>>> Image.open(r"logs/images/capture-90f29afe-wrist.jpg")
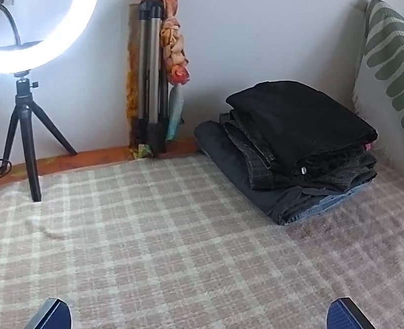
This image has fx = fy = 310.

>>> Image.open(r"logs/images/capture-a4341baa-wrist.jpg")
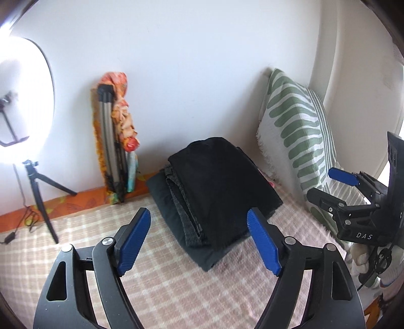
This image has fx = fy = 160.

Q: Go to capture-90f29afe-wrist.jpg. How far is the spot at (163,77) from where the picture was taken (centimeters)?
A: 50.7cm.
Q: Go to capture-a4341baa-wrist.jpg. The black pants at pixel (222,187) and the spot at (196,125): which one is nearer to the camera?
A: The black pants at pixel (222,187).
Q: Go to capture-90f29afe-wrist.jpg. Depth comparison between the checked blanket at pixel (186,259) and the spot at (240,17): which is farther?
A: The spot at (240,17).
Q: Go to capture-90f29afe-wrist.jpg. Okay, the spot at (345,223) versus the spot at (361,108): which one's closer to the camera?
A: The spot at (345,223).
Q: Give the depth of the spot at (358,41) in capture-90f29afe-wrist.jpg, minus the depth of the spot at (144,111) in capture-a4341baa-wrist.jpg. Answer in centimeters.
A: 33.9cm.
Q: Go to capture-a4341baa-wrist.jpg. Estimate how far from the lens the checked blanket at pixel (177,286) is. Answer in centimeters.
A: 23.1cm.
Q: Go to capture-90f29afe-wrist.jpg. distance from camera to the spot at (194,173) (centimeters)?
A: 51.1cm.
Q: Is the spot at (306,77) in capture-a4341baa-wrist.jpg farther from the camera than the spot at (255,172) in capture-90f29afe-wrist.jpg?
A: Yes.
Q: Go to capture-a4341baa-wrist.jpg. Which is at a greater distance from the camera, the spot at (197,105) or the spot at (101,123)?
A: The spot at (197,105).
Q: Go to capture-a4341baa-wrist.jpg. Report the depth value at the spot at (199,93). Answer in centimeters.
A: 37.6cm.
